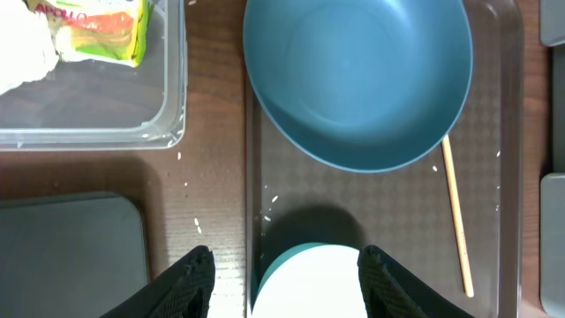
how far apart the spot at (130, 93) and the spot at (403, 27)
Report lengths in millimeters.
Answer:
That's roughly 258 millimeters.
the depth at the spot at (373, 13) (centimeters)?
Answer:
27.9 centimeters from the camera.
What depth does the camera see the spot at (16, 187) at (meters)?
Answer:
0.219 meters.
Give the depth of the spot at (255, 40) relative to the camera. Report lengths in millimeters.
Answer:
I'd estimate 231 millimeters.
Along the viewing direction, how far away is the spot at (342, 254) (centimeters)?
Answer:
Somewhere near 23.7 centimeters.
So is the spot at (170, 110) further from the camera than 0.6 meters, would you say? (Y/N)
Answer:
N
